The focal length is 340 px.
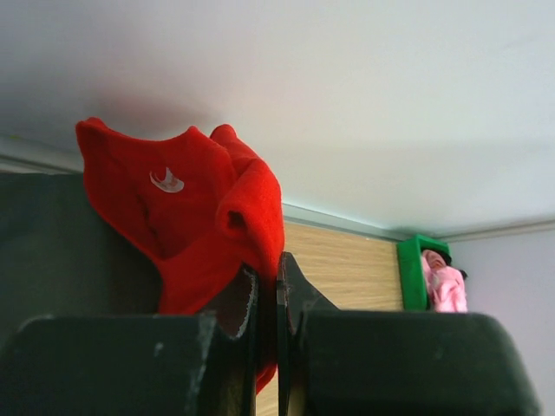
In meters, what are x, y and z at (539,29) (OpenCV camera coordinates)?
(0.180, -0.124, 0.233)

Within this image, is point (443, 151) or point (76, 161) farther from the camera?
point (443, 151)

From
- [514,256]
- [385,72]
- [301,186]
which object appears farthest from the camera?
[514,256]

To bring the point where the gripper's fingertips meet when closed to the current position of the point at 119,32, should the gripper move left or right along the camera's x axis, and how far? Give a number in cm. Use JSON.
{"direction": "left", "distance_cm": 9.8}

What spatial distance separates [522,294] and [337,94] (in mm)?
902

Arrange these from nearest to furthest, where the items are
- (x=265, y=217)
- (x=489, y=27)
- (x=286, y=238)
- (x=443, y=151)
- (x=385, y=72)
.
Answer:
(x=265, y=217) < (x=489, y=27) < (x=385, y=72) < (x=443, y=151) < (x=286, y=238)

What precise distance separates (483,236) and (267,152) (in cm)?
84.3

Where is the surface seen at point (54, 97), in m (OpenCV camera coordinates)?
(-0.183, -0.092, 0.274)

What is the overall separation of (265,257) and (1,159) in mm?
331

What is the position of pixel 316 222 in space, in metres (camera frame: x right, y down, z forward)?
(0.073, 0.024, 0.661)

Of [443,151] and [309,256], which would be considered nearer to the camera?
[443,151]

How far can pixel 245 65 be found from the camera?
25.1cm

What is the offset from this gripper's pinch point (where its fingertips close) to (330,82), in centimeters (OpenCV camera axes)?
(4.6, -12.2, 12.6)

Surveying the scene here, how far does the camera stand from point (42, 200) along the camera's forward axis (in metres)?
0.29

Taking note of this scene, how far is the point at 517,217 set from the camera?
820mm

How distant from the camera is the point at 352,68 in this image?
0.26 meters

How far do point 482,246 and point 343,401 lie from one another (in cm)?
110.7

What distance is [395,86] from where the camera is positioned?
0.29 metres

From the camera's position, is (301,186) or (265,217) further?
(301,186)

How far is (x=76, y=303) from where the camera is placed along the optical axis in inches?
10.97

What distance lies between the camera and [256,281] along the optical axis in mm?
102

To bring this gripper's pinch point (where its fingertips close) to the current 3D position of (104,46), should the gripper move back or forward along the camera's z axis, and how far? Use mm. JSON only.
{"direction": "forward", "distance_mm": 75}

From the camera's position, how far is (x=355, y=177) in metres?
0.49

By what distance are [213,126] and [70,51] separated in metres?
0.13

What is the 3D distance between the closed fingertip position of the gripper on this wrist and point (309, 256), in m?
0.48

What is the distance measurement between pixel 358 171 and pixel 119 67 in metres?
0.32

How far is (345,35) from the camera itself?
8.96 inches
